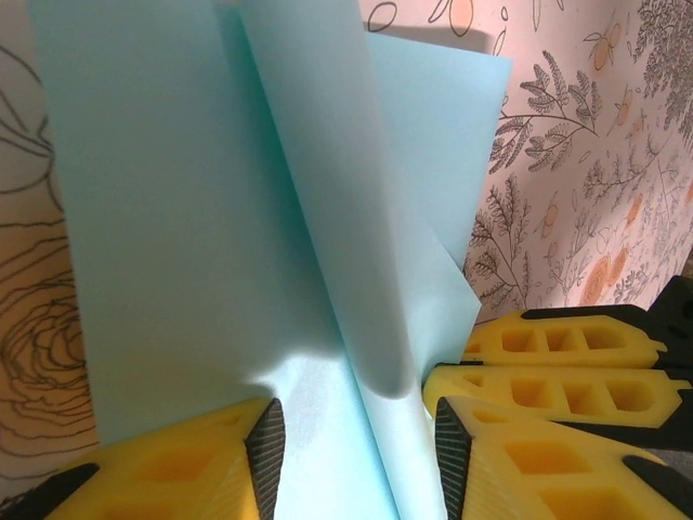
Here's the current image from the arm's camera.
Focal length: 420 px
the spot at pixel <283, 356> distance to camera - 88 mm
estimated depth of the spot at pixel <297, 413> - 97 mm
the spot at pixel <158, 182> observed depth - 61 mm
distance camera to the spot at pixel <75, 377> - 63 mm
the spot at pixel <611, 328> range from camera - 126 mm
camera depth of the spot at pixel <483, 54> - 104 mm
the spot at pixel <141, 432> ↔ the spot at pixel <483, 54> distance - 111 mm
